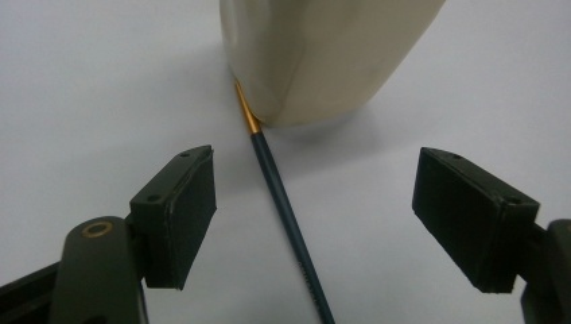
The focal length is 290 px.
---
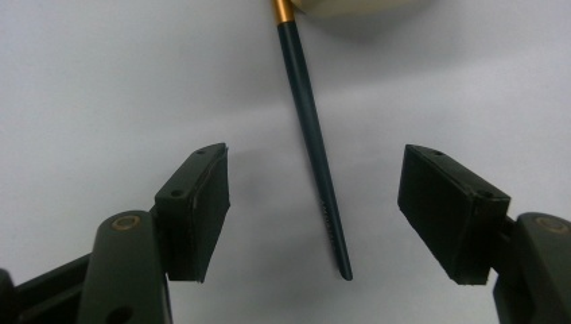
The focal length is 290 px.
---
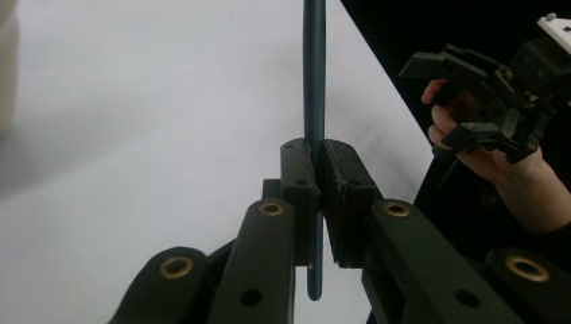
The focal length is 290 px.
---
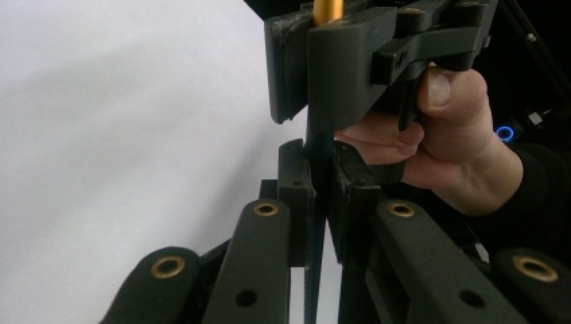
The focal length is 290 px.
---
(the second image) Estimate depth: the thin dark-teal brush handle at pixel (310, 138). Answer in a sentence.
The thin dark-teal brush handle at pixel (310, 138) sits 4.8 inches from the camera.
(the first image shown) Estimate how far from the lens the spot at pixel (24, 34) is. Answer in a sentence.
From the lens, the spot at pixel (24, 34) is about 6.8 inches away.
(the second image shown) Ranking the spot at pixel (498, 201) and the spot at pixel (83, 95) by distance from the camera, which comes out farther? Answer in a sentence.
Between the spot at pixel (498, 201) and the spot at pixel (83, 95), the greater distance from the camera belongs to the spot at pixel (83, 95).
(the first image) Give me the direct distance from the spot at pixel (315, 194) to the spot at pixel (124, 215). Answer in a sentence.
The distance from the spot at pixel (315, 194) to the spot at pixel (124, 215) is 3.9 inches.
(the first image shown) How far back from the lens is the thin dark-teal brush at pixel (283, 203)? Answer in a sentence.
The estimated depth of the thin dark-teal brush at pixel (283, 203) from the camera is 6.2 inches.
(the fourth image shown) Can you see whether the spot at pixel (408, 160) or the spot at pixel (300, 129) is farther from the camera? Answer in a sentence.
From the camera's viewpoint, the farther of the spot at pixel (408, 160) and the spot at pixel (300, 129) is the spot at pixel (300, 129).
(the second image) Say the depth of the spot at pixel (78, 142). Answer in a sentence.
Measured from the camera, the spot at pixel (78, 142) is 4.6 inches away.
